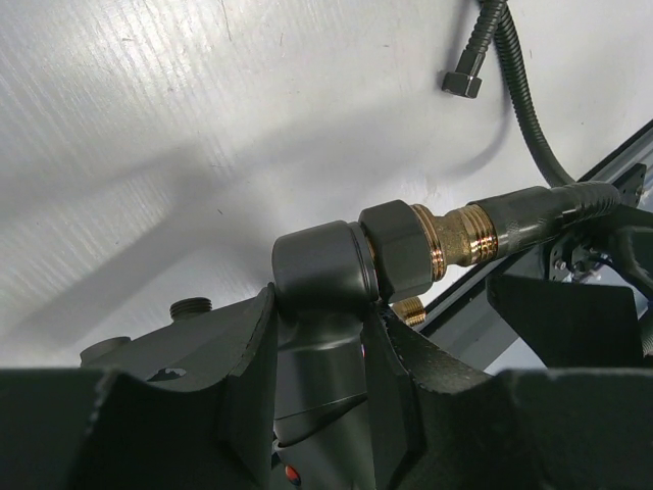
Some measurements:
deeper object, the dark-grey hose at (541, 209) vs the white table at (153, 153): The white table.
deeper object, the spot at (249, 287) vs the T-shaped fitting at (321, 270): The spot at (249, 287).
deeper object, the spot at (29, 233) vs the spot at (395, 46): The spot at (395, 46).
